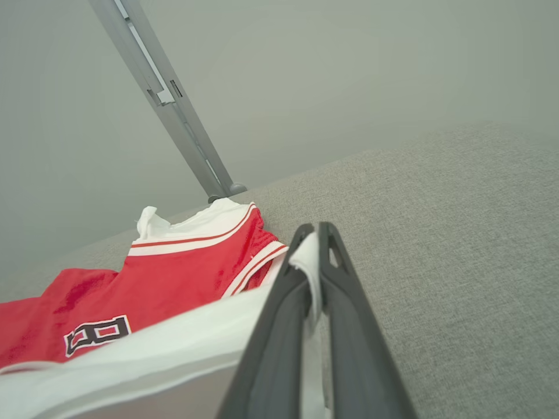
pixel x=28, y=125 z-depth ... 637 millimetres
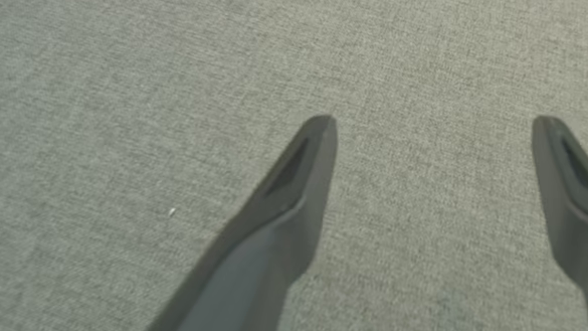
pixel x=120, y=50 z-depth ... 195 millimetres
